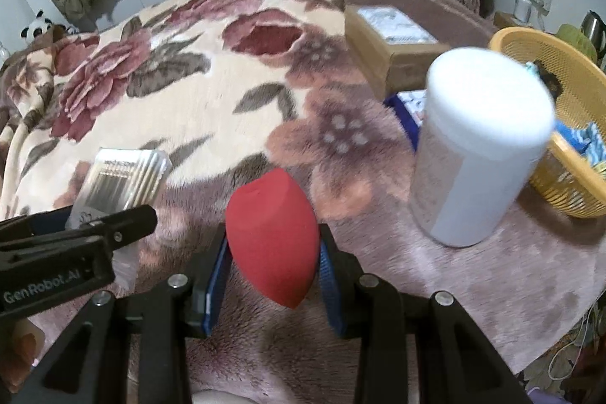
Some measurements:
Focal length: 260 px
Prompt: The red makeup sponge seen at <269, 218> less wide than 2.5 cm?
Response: No

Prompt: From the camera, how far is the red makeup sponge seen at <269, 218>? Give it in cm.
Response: 9.6 cm

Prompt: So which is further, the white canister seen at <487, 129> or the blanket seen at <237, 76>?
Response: The blanket

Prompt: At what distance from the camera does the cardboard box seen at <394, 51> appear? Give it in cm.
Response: 25.0 cm

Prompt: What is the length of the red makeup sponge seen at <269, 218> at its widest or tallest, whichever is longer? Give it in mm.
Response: 54 mm

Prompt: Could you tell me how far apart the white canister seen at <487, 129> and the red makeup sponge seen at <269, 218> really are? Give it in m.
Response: 0.121 m

